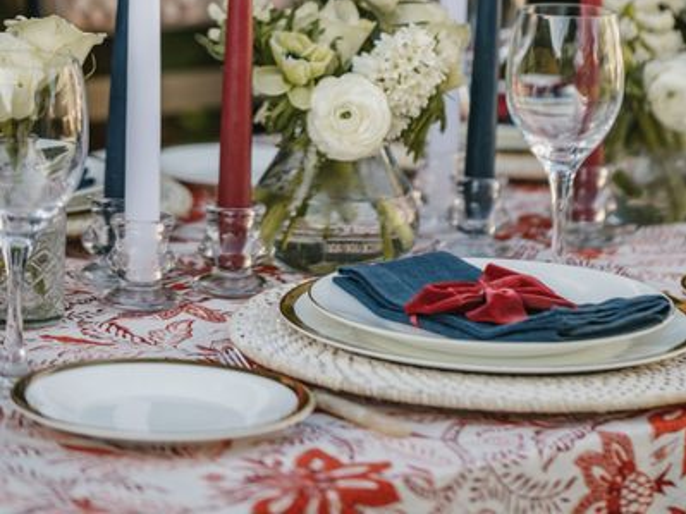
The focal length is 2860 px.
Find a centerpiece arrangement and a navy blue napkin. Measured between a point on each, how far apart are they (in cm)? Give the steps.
Centerpiece arrangement: at (346, 91), depth ≈ 192.3 cm
Navy blue napkin: at (449, 267), depth ≈ 184.7 cm
Difference across the image ≈ 13.0 cm
Depth difference = 192.3 - 184.7 = 7.6 cm
Straight-line distance = √(difference across the image² + depth difference²) = √(13.0² + 7.6²) = 15.1 cm
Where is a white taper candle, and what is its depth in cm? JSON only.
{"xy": [145, 6], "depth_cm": 189.3}
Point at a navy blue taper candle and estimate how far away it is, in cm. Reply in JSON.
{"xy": [485, 61], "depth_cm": 206.2}
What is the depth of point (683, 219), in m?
2.204
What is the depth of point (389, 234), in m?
1.967
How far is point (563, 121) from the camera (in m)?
1.915
